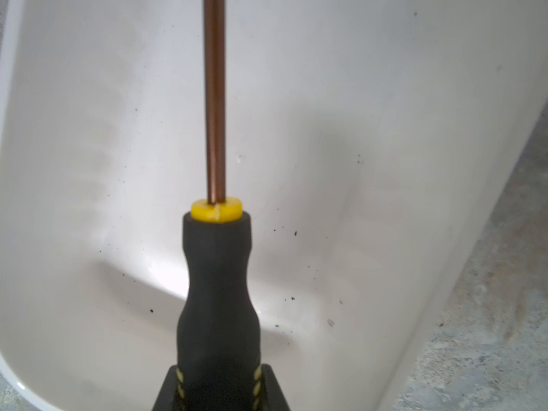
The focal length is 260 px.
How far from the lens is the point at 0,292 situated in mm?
103

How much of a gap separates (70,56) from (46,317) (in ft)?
0.41

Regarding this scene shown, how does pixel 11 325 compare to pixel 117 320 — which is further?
pixel 117 320

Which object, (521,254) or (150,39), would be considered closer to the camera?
(150,39)

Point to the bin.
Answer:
(77,115)

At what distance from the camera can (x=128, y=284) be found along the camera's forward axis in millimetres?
151

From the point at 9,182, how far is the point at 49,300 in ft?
0.21

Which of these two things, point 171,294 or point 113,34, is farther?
point 171,294

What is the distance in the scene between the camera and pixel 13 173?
0.10m

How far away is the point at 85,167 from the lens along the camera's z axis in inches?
5.18

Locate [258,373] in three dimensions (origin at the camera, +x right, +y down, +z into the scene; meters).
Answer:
(-0.005, 0.049, 0.079)

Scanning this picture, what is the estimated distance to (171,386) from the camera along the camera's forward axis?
0.234ft

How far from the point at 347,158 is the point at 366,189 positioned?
0.060 feet

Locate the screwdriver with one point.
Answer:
(216, 289)

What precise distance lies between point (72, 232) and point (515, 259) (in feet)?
0.81

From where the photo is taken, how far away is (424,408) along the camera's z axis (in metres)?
0.17

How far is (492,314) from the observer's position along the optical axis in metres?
0.16

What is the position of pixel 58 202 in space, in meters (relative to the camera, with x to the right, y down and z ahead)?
(-0.116, -0.002, 0.123)

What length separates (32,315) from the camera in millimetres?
115
